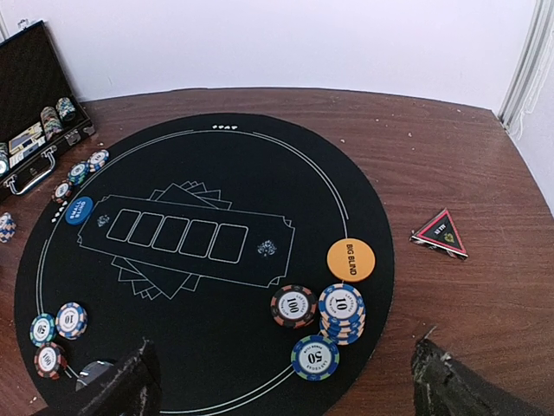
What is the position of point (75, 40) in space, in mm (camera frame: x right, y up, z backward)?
(-455, 366, -467)

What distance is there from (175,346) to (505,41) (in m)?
0.684

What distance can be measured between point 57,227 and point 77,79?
437 millimetres

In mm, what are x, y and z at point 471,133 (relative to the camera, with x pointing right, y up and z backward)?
(325, 123, -420)

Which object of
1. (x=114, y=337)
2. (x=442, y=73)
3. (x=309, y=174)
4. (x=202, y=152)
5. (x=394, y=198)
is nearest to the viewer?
(x=114, y=337)

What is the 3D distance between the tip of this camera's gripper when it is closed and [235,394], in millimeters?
159

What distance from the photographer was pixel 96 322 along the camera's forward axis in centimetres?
24.7

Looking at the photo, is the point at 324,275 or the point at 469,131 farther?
the point at 469,131

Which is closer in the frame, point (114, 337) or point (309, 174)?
point (114, 337)

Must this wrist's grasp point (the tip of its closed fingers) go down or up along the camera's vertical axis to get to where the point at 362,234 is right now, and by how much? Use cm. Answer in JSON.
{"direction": "up", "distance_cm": 2.4}

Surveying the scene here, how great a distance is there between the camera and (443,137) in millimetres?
414

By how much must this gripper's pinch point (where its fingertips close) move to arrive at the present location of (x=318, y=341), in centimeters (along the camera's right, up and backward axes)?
(3.0, -5.9, -13.6)

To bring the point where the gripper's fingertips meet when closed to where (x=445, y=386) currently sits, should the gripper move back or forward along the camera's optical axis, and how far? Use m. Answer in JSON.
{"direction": "back", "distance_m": 0.025}

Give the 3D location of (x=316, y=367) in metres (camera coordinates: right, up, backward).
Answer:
(0.029, -0.131, -0.214)

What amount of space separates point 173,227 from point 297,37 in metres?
0.377

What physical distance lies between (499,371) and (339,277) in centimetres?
19.2

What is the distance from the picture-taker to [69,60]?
50.6 cm

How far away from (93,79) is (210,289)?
1.958 feet

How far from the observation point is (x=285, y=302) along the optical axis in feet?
0.823

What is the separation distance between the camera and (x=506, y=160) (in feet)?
1.235

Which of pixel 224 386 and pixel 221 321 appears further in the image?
pixel 221 321

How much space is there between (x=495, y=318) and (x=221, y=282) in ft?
0.934

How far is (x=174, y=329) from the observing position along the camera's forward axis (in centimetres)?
24.6

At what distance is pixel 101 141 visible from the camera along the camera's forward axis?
1.493 ft

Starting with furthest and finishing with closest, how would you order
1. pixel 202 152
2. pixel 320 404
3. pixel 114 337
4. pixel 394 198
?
pixel 202 152 > pixel 394 198 > pixel 114 337 > pixel 320 404

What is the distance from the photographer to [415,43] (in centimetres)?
42.6

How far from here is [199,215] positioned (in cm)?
33.3
